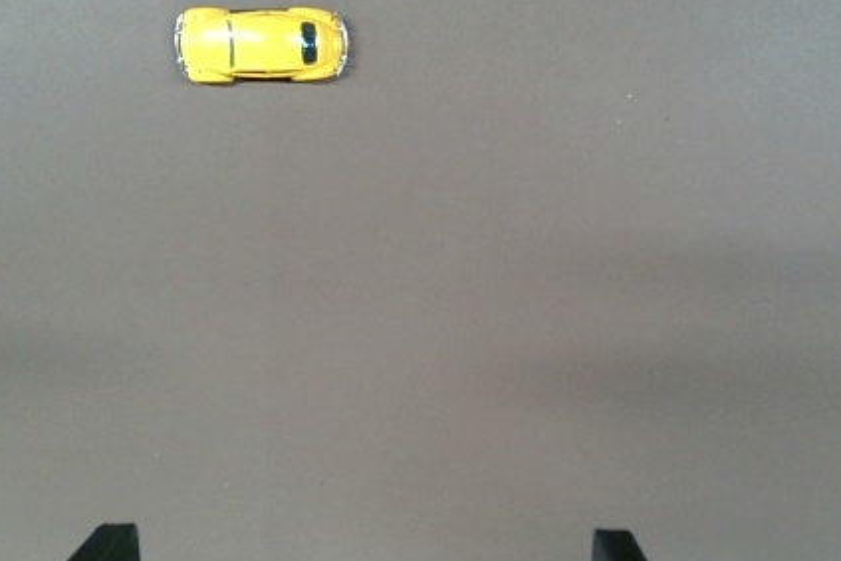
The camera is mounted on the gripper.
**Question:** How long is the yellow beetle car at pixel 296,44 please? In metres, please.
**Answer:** Approximately 0.111 m

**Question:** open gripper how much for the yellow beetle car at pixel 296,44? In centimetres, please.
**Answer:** Approximately 4.2 cm

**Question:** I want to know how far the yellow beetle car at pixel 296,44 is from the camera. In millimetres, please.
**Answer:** Approximately 485 mm

